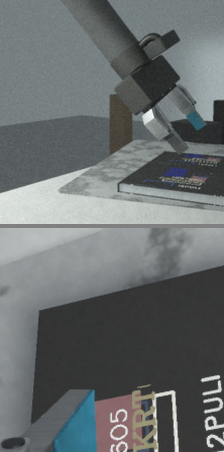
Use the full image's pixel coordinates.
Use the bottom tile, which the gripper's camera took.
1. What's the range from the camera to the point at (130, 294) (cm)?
roughly 25.1 cm
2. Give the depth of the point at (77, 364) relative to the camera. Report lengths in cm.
roughly 24.9 cm
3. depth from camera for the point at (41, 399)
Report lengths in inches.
roughly 9.8 in
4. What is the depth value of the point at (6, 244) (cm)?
roughly 32.3 cm
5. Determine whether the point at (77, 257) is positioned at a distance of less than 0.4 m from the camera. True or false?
true
